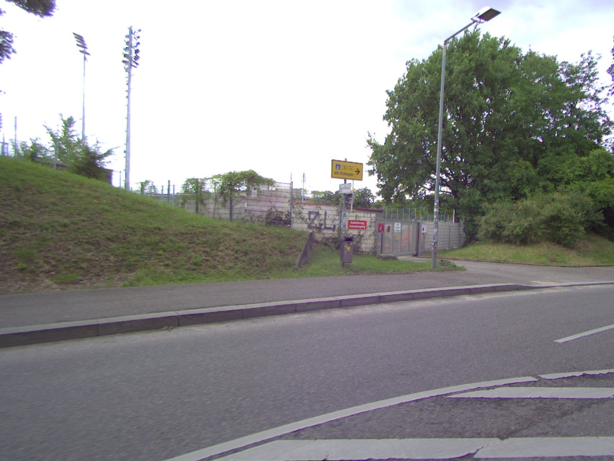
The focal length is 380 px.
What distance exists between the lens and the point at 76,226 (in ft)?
34.7

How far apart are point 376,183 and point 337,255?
68.4 feet

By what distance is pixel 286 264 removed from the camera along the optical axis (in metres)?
12.2

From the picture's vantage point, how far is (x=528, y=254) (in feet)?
62.3

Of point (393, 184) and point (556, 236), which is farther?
point (393, 184)

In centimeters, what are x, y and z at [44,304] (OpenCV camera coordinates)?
(-421, 115, 638)

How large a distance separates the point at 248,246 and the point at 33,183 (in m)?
6.58

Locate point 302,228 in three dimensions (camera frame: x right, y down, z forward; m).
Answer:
(-0.18, -0.09, 14.73)

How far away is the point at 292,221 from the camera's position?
15.9 meters

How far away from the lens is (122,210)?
39.8ft

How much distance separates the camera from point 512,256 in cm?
1910

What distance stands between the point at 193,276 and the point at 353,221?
906 cm

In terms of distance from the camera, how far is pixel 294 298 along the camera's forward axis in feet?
23.9

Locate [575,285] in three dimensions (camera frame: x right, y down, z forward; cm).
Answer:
(845, 166, 1134)

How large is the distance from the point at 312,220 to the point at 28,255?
9.84 meters

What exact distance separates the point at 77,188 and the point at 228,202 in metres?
4.95

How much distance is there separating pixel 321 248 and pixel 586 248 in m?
15.7

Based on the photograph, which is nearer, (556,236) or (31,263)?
(31,263)

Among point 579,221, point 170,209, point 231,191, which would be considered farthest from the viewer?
point 579,221

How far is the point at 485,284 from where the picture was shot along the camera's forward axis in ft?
33.3

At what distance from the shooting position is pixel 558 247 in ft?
64.6

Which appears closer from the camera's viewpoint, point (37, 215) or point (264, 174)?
point (37, 215)

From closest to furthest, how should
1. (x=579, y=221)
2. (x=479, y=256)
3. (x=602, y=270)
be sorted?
(x=602, y=270), (x=479, y=256), (x=579, y=221)
